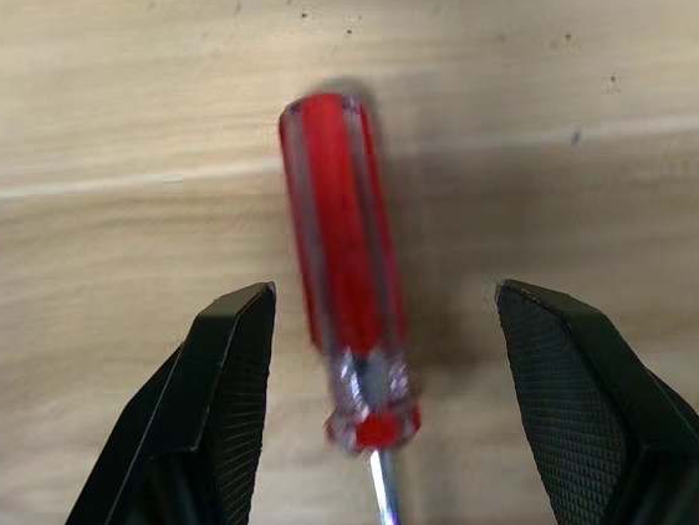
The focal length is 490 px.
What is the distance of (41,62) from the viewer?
136mm

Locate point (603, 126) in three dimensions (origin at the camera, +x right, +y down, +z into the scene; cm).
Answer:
(6.7, -3.6, 12.8)

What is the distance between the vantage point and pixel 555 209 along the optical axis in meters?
0.125

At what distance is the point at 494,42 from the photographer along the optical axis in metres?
0.132

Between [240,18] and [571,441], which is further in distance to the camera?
[240,18]

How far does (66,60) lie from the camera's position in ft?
0.444

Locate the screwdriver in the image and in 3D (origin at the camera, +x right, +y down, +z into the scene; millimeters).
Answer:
(340,268), at (-2, 1, 113)

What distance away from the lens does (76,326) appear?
0.128 metres

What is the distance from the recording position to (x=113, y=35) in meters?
0.136

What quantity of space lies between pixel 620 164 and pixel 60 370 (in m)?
0.156

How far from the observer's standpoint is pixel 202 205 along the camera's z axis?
0.129 m

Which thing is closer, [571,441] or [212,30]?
[571,441]

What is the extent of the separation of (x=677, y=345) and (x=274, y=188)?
10.7 cm

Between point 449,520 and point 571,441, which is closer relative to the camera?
point 571,441

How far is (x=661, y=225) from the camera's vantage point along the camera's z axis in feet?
0.407

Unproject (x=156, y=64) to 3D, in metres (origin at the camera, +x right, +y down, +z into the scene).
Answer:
(-0.054, -0.055, 0.134)

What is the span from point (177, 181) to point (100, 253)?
28mm
